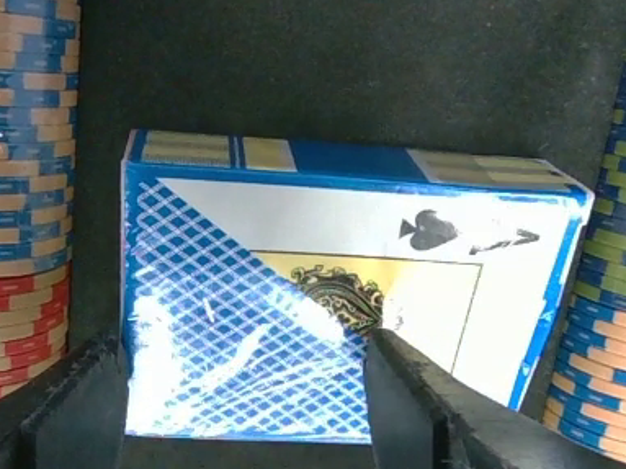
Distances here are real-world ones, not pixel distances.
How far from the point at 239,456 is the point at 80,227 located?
2.60 inches

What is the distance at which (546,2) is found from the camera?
15.3cm

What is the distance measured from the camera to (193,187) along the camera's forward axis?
13.0 cm

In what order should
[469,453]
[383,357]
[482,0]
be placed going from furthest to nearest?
[482,0] → [383,357] → [469,453]

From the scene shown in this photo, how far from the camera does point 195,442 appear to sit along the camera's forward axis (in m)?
0.164

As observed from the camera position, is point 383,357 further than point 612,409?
No

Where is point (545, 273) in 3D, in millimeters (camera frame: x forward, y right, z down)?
(146, 46, 8)

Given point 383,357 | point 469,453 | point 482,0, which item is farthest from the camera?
point 482,0

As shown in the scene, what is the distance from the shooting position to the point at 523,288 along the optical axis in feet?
0.485

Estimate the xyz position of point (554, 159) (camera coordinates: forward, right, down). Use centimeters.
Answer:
(16.1, 5.3, -1.6)

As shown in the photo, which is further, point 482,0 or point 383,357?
point 482,0

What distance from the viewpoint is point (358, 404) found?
0.505 ft

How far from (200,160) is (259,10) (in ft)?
0.115

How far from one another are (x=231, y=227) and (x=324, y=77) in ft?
0.128

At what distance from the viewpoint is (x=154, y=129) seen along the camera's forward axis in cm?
14.7

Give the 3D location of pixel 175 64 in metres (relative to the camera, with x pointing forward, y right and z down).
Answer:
(0.144, -0.028, -0.035)

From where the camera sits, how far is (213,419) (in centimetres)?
15.0

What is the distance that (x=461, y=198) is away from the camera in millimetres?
137

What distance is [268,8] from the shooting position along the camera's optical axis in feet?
0.474

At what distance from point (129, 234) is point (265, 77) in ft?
0.142

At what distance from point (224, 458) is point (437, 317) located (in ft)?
0.201

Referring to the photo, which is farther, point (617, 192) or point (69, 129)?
point (617, 192)

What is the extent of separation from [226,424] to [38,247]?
0.054m
